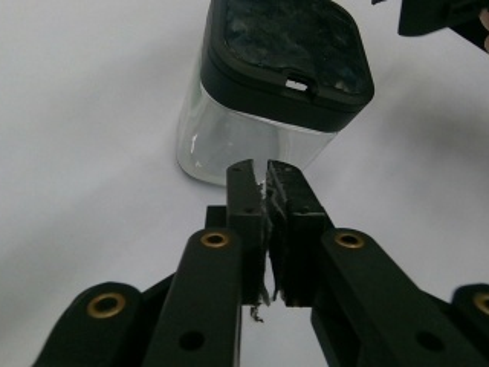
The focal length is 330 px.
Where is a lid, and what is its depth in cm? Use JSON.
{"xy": [284, 69], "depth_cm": 13.3}
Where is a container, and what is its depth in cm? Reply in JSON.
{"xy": [280, 90], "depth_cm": 13.2}
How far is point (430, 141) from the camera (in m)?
0.28
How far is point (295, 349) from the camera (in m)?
0.16
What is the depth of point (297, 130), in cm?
15.2
